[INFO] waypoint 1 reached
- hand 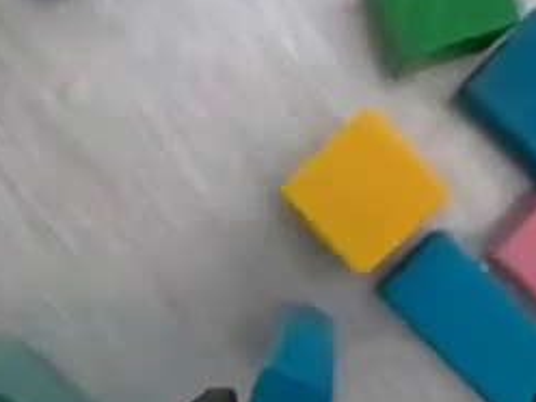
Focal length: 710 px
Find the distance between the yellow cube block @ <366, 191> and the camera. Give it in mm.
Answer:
Roughly 170 mm.
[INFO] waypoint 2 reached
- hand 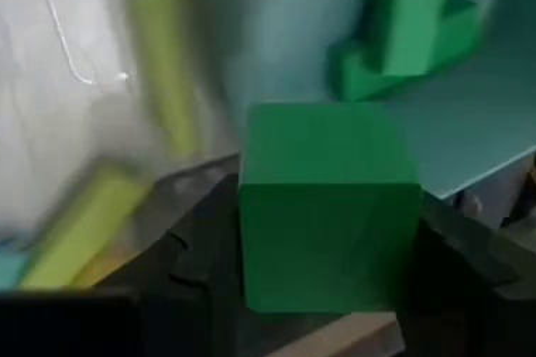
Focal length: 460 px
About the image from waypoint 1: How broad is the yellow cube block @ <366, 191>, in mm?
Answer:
Roughly 31 mm.
